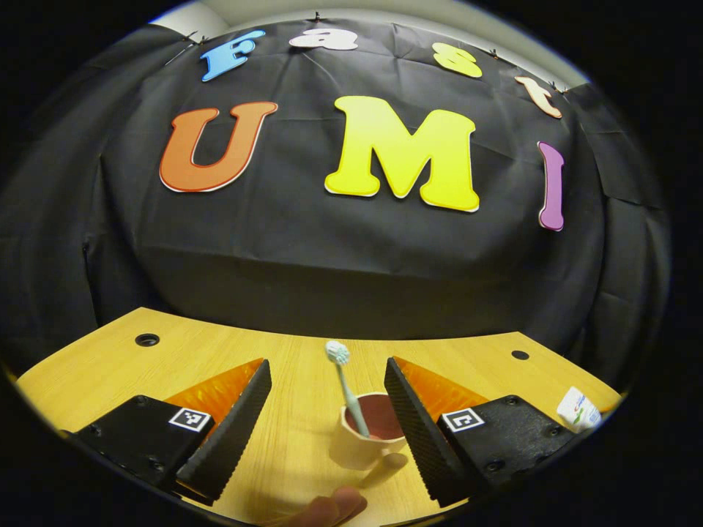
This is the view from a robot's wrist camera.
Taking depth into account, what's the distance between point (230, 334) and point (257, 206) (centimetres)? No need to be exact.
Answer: 28 centimetres
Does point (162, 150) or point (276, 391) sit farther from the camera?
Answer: point (162, 150)
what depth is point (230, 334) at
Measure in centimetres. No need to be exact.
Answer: 38 centimetres
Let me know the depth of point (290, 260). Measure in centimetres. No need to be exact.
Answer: 42 centimetres
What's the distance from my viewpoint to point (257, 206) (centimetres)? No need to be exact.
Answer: 41 centimetres
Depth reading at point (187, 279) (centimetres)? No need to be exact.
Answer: 40 centimetres
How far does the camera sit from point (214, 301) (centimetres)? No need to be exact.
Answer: 41 centimetres
